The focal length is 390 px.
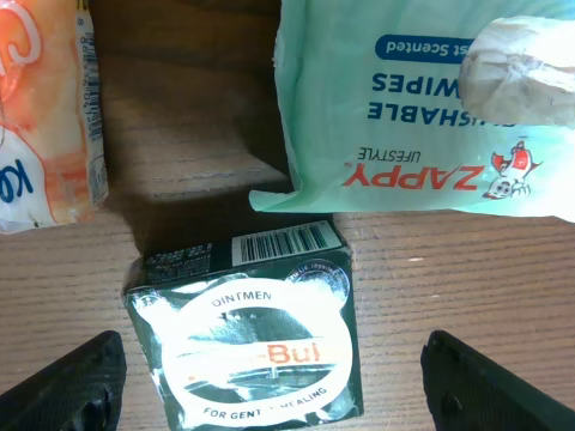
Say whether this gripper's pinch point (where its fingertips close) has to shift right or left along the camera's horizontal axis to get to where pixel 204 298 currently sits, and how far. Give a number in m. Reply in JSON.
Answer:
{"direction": "left", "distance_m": 0.017}

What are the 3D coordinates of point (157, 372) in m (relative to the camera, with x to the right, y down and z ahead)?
(-0.038, 0.046, 0.112)

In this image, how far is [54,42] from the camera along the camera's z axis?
7.9 centimetres

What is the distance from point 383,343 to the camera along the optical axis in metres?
0.147

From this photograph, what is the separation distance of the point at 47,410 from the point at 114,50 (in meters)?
0.086

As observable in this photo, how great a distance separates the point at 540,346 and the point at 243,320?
12.5 centimetres

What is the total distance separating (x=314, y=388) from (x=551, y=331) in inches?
4.01

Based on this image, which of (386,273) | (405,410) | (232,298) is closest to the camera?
(232,298)

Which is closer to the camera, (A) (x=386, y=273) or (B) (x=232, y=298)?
(B) (x=232, y=298)

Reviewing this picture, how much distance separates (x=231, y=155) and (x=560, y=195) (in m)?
0.088

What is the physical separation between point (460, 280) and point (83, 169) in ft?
0.414

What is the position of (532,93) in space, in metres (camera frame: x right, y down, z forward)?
(0.052, -0.026, 0.084)

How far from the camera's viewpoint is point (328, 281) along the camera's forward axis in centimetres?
10.6

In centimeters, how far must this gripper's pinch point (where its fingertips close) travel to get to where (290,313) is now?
1.5

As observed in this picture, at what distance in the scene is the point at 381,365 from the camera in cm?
15.1

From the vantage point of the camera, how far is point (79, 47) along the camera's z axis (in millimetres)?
85

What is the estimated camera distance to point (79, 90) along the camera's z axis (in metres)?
0.087

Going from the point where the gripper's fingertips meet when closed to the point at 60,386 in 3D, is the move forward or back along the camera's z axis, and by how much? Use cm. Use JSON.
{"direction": "back", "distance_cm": 2.3}

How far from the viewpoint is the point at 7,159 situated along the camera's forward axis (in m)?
0.083

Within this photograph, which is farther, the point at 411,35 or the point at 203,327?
the point at 203,327

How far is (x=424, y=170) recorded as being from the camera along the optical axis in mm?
91

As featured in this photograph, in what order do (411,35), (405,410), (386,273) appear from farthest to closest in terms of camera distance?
(405,410) → (386,273) → (411,35)

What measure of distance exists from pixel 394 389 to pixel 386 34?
0.439 ft

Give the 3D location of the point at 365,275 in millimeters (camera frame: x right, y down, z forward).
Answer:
(27, 21, 136)

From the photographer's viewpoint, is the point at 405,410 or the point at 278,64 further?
the point at 405,410

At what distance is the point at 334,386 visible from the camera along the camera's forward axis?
0.389 ft

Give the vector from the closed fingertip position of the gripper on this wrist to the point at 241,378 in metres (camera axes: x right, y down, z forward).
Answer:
(-0.009, 0.015, 0.019)
